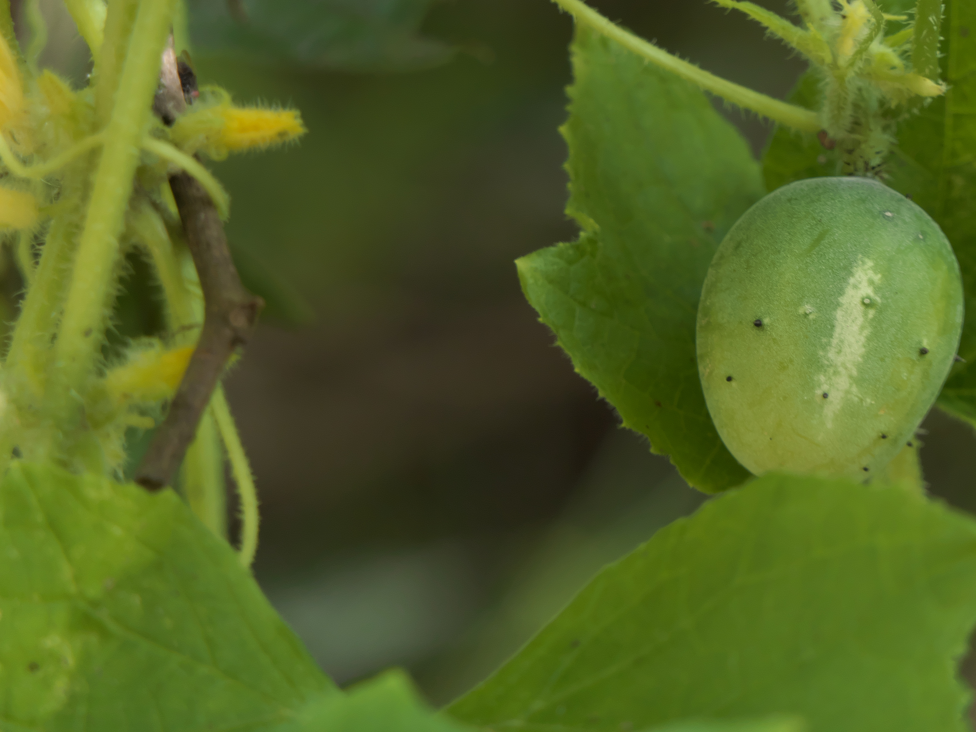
**Question:** how long is the thing, the wilted yellow flower seen at (234, 129)
(Unit: centimeters) Tell me briefly.
**Answer:** My estimate is 1.9 cm.

**Question:** Need depth of the wilted yellow flower seen at (234, 129) from the camera. (Unit: centimeters) Tell me briefly.
**Answer:** Approximately 28.2 cm.

**Question:** How broad is the wilted yellow flower seen at (234, 129), in centimeters? Tell me briefly.
**Answer:** Looks like 0.8 cm.

**Question:** Would the young cucumber fruit seen at (827, 329) go between two walls 7.1 cm apart? True or false?
**Answer:** true

**Question:** So how far away from us is the brown dried stem seen at (215, 332) in this picture, in centimeters? Tell me briefly.
**Answer:** The depth is 26.1 cm.

